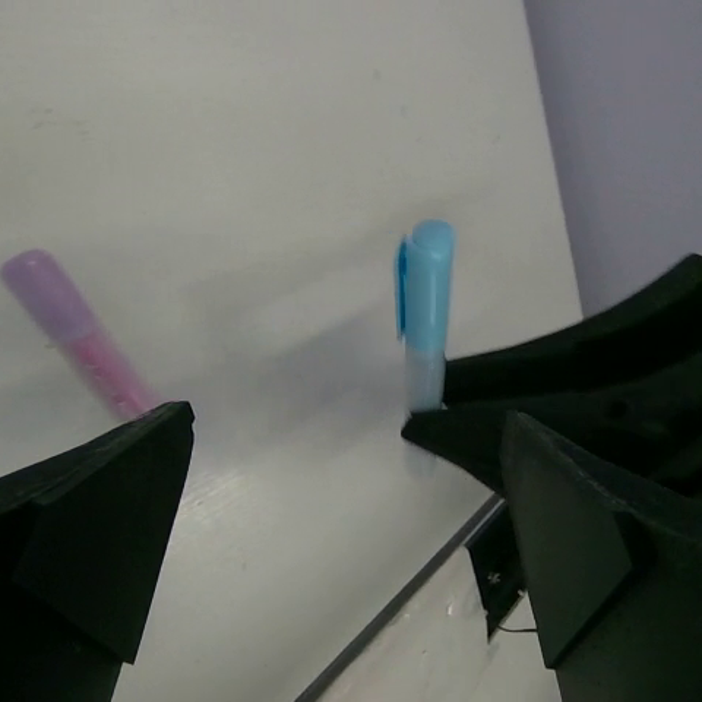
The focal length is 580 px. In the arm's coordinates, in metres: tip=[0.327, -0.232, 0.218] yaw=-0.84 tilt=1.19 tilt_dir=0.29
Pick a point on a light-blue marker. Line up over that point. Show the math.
Light-blue marker: at (426, 252)
Where the gripper would land: (64, 417)
Offset right in the image ≈ 0.031 m
Offset up in the image ≈ 0.051 m
Image right, in the arm's axes = (cos(yaw), sin(yaw)) = (cos(-0.84), sin(-0.84)) = (0.667, -0.745)
Image up, in the arm's axes = (-sin(yaw), cos(yaw)) = (0.745, 0.667)
Move = offset right × image right + offset up × image up = 0.031 × (0.667, -0.745) + 0.051 × (0.745, 0.667) = (0.059, 0.011) m
Target = tip + move = (0.327, -0.232) + (0.059, 0.011) = (0.386, -0.221) m
Length of the move = √(0.059² + 0.011²) = 0.060 m
Lined up to begin with (within 0.02 m)? 0.060 ≥ 0.02, so no
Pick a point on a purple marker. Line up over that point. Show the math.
Purple marker: at (35, 278)
Where the gripper would land: (64, 417)
Offset right in the image ≈ -0.023 m
Offset up in the image ≈ 0.064 m
Image right, in the arm's axes = (cos(yaw), sin(yaw)) = (cos(-0.84), sin(-0.84)) = (0.667, -0.745)
Image up, in the arm's axes = (-sin(yaw), cos(yaw)) = (0.745, 0.667)
Move = offset right × image right + offset up × image up = -0.023 × (0.667, -0.745) + 0.064 × (0.745, 0.667) = (0.032, 0.060) m
Target = tip + move = (0.327, -0.232) + (0.032, 0.060) = (0.359, -0.172) m
Length of the move = √(0.032² + 0.060²) = 0.068 m
Lined up to begin with (within 0.02 m)? 0.068 ≥ 0.02, so no
